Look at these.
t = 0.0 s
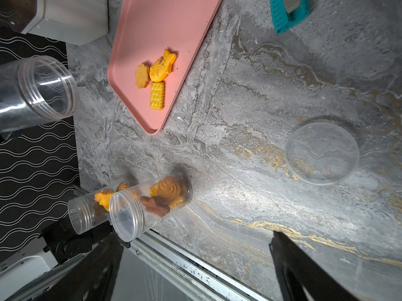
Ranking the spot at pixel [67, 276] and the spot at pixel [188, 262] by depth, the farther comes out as the spot at pixel [188, 262].
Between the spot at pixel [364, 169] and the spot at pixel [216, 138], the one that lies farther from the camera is the spot at pixel [216, 138].
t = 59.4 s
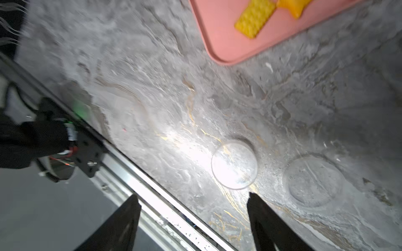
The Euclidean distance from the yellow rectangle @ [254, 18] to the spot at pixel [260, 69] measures 5.9 cm.
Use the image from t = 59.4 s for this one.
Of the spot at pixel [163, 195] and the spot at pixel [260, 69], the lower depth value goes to the spot at pixel [260, 69].
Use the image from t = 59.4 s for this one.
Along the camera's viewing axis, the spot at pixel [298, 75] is 18.4 cm out.
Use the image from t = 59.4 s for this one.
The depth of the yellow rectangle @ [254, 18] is 18.3 cm.
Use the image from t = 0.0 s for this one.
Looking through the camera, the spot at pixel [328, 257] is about 19.9 cm away.
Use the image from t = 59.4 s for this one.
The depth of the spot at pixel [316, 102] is 18.0 cm.
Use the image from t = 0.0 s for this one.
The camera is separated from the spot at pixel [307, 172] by 19.9 cm.
